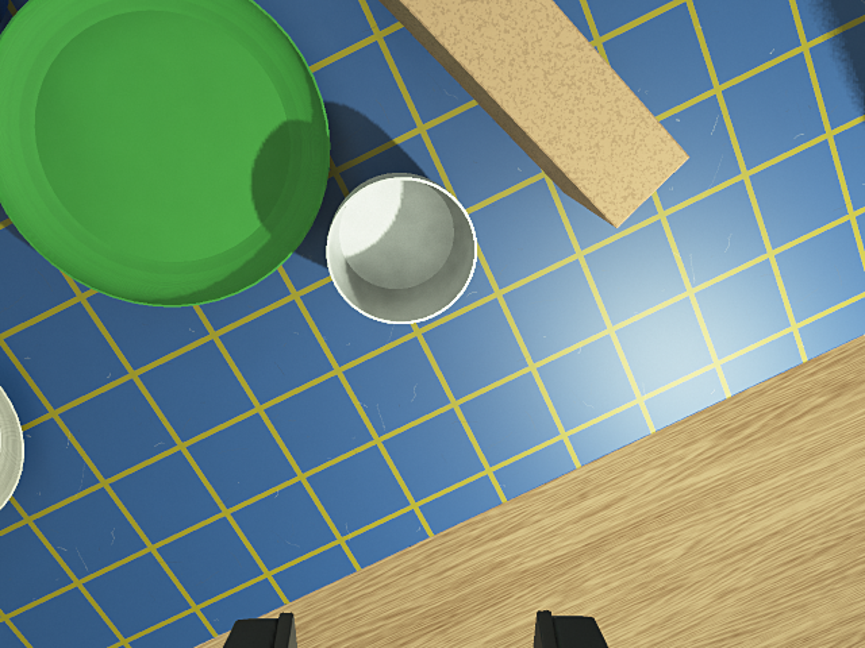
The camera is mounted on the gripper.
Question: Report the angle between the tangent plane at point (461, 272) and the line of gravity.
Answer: 5 deg

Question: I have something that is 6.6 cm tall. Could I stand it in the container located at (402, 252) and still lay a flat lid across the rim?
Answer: no

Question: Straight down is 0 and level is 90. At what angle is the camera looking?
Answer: 20 deg

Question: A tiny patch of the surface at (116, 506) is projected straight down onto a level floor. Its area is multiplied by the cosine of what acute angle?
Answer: 0 deg

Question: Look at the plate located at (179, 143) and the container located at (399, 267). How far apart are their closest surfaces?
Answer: 0.9 cm

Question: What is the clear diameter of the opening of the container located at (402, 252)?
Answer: 7.6 cm

